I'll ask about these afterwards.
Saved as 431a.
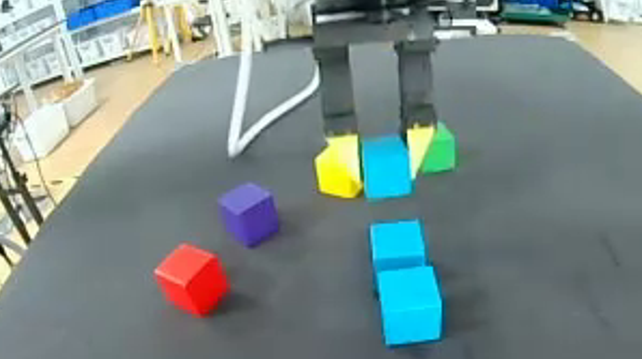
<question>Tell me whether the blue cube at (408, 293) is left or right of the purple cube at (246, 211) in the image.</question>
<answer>Right</answer>
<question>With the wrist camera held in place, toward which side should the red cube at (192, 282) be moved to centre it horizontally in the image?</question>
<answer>Right</answer>
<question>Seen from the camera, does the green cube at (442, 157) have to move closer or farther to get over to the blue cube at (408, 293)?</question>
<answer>Closer</answer>
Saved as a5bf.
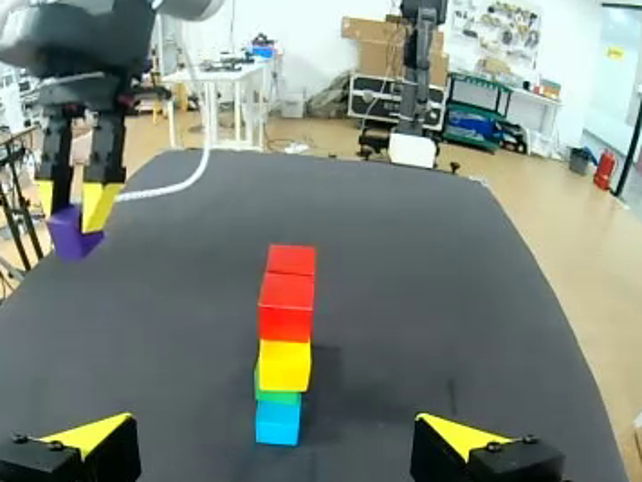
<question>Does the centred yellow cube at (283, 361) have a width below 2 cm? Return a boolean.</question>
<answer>False</answer>
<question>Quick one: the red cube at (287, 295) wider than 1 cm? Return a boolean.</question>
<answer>True</answer>
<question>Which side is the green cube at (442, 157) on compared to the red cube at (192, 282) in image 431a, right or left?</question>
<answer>Right</answer>
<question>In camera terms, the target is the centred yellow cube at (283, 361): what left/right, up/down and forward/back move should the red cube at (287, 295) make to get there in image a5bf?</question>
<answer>Left 0.2 cm, down 4.0 cm, forward 0.6 cm</answer>
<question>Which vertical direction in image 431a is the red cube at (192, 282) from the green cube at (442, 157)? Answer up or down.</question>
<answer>Down</answer>
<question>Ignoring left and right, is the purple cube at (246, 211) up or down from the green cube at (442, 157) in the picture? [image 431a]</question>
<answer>Down</answer>
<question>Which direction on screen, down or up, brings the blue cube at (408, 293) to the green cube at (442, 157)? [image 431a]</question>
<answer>Up</answer>
